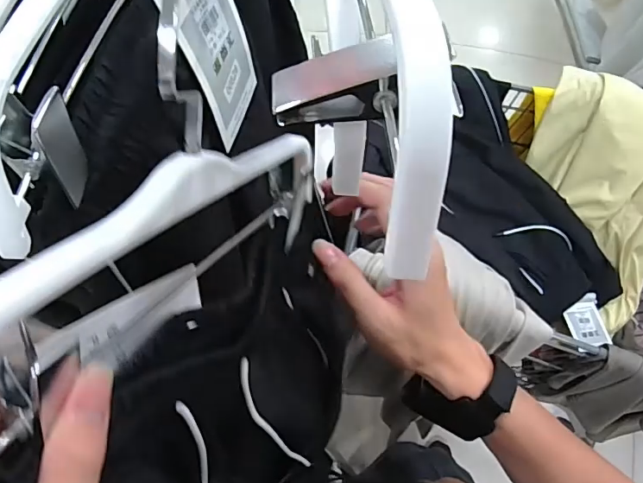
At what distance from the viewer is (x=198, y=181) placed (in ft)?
0.705

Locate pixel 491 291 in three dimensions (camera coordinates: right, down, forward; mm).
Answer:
(217, 57, 650)

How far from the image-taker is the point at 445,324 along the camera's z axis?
0.340m

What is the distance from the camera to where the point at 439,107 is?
0.379 feet

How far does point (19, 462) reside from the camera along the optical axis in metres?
0.127

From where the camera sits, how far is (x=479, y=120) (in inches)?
32.91

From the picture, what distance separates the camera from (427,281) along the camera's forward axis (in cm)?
33.2

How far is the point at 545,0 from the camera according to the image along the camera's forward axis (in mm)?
2159

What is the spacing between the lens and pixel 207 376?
0.241m

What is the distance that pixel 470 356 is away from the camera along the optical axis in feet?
1.130
